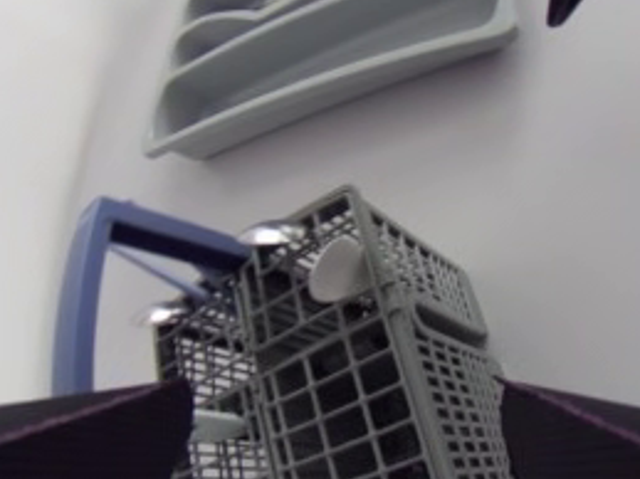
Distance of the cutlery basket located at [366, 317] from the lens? roughly 221 mm
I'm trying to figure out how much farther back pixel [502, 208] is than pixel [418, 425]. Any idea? roughly 137 mm
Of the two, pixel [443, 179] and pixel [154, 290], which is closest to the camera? pixel [443, 179]
